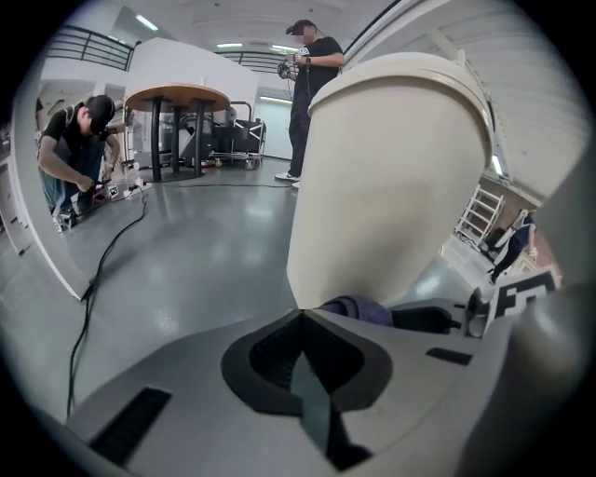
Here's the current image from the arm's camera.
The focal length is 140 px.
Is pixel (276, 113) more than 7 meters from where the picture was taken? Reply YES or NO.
NO.
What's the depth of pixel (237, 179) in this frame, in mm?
Somewhere near 1177 millimeters.
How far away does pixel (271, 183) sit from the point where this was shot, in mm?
Pixel (271, 183) sits about 1222 millimeters away.
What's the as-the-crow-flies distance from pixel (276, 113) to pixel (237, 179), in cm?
Somewhere around 485.8 centimeters.
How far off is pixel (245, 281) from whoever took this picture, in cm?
That's 32.6 centimeters.
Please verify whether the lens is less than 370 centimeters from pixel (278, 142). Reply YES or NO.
NO.
